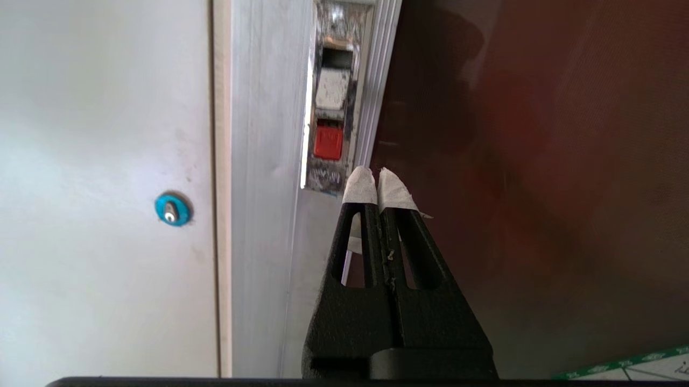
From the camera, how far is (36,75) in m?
0.269

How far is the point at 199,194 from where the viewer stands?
289 mm

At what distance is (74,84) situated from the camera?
267 mm

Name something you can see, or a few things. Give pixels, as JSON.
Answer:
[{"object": "blue round lock", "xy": [173, 209]}]

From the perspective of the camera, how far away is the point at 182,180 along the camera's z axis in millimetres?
293

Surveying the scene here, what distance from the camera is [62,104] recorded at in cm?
27.5

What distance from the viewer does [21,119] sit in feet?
0.943

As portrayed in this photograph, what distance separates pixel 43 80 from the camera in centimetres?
27.0
